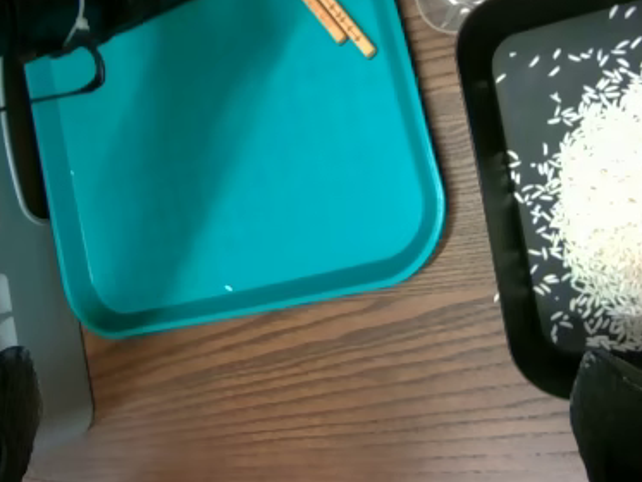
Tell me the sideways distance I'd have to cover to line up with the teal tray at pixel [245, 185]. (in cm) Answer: Best guess: 4.0cm left.
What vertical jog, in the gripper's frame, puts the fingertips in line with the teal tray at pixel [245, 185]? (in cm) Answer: Move the gripper 8.9cm down.
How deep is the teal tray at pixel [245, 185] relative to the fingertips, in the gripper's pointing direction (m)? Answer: That'd be 0.262m.
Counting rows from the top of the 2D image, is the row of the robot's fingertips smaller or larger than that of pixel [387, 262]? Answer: The row number is larger for the robot's fingertips.
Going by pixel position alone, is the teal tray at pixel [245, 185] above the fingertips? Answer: Yes.
